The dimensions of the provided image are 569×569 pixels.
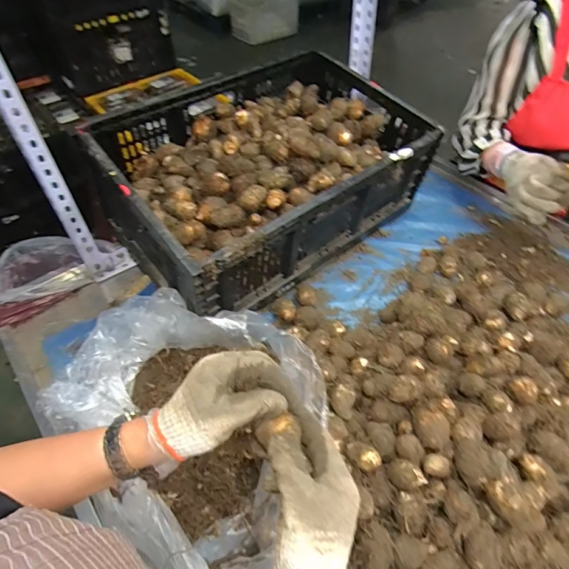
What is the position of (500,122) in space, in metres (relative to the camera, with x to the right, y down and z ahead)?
(0.471, -0.354, 0.854)

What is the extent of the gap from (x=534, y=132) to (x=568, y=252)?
0.874 ft

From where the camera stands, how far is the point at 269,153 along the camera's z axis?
76.2 cm

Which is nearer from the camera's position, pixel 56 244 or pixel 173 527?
pixel 173 527

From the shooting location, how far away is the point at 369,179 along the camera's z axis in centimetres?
67.7

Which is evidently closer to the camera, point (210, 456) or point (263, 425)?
point (263, 425)

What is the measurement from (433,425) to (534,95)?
2.321 ft

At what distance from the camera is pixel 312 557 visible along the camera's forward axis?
0.299 m

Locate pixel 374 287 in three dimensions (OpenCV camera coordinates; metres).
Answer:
(0.185, 0.006, 0.801)

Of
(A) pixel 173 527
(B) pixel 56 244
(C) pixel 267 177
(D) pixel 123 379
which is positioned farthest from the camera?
(B) pixel 56 244

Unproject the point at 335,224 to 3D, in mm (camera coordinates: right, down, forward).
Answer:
(101, -119, 769)

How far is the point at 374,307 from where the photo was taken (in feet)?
2.529

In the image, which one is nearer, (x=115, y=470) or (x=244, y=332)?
(x=115, y=470)

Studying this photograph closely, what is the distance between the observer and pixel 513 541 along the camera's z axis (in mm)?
457

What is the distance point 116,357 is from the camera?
2.102 ft

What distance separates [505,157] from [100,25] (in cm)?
148.7

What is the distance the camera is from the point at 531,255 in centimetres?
82.7

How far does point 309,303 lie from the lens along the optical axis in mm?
745

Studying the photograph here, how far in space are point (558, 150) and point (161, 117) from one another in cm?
83.1

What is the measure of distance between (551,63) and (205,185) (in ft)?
2.299

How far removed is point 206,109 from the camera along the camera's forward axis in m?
0.853

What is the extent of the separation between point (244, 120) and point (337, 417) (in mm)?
592

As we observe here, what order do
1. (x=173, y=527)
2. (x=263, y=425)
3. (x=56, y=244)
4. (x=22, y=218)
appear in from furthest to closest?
1. (x=22, y=218)
2. (x=56, y=244)
3. (x=173, y=527)
4. (x=263, y=425)
